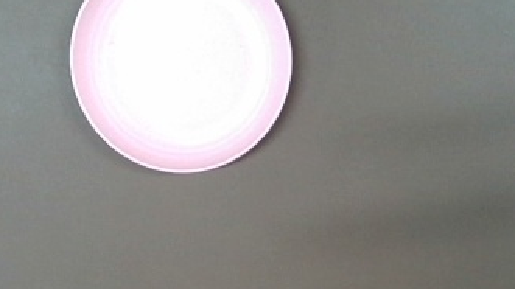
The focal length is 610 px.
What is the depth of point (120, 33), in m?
0.544
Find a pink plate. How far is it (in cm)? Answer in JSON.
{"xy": [179, 56], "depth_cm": 55.0}
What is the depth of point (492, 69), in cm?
55.8
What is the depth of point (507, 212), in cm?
58.6
